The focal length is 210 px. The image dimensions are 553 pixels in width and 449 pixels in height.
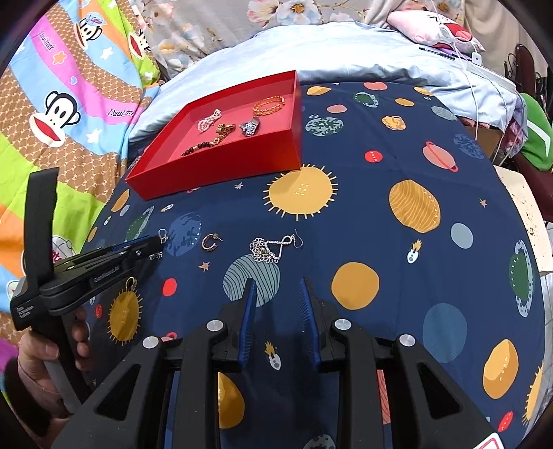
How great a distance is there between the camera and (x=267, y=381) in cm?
12.0

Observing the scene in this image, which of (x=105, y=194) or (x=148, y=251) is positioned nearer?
(x=148, y=251)

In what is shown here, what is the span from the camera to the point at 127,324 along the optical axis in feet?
0.568

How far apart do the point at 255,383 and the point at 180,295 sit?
0.339ft

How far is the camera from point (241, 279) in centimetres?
17.0

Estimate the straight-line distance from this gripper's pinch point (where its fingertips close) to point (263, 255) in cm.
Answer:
5.1

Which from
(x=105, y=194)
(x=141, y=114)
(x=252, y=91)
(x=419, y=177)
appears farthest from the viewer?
(x=141, y=114)

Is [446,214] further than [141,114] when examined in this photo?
No

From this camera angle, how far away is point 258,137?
0.185 meters

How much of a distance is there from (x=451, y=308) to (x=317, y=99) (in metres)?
0.346

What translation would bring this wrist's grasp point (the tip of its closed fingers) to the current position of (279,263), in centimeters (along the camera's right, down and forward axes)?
(0.0, -1.2, 3.8)

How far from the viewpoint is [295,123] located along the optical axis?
0.679 feet

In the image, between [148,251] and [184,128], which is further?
[184,128]

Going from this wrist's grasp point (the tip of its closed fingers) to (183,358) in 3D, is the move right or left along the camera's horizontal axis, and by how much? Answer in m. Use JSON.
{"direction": "left", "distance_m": 0.033}

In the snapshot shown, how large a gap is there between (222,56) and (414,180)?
3.496 ft

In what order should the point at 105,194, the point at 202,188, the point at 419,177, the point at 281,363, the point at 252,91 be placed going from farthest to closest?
the point at 105,194, the point at 252,91, the point at 202,188, the point at 419,177, the point at 281,363

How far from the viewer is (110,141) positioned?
0.438 m

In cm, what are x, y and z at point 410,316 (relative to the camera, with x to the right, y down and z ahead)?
(9.0, 5.7, 11.6)

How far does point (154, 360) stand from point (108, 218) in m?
0.372

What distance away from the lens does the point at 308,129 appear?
0.257m

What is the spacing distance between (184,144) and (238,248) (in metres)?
0.276

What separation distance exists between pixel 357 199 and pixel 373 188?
0.067 feet

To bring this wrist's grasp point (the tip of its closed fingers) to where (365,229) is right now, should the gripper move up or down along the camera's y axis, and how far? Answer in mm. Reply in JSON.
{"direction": "up", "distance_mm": 39}

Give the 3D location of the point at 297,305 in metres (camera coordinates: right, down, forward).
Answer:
(0.014, 0.052, 0.145)

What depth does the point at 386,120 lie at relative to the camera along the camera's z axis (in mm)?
233

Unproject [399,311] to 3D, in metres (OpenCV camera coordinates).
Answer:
(0.082, 0.053, 0.121)

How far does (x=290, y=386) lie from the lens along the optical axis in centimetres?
11.5
